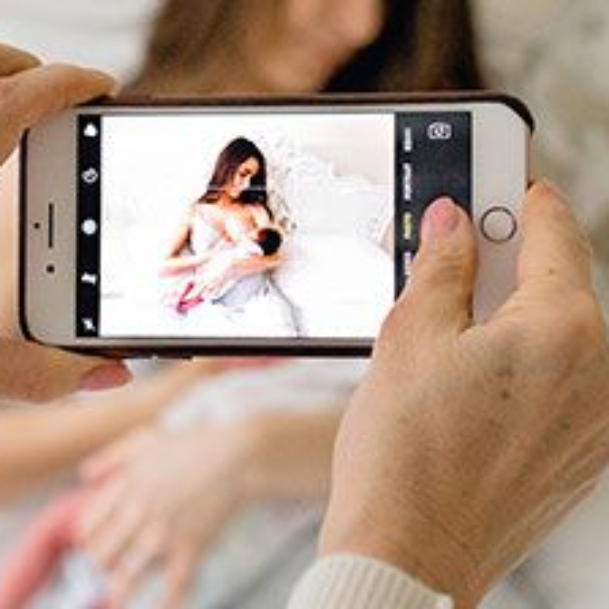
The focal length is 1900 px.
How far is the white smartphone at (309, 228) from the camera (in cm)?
72.7
